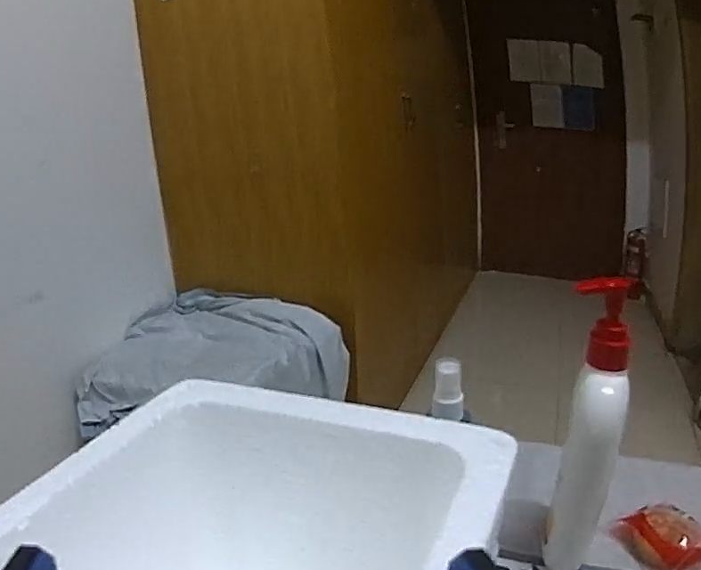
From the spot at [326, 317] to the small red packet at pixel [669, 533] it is 1.2m.
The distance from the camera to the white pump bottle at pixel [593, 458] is 0.3m.
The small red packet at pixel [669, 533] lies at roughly 0.3m from the camera.
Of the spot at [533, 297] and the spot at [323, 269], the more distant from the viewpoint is the spot at [533, 297].
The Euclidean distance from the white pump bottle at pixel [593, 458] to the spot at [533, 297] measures 3.2m.
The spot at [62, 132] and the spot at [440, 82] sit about 1.9m from each other.
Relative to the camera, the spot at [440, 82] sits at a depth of 2.6m.
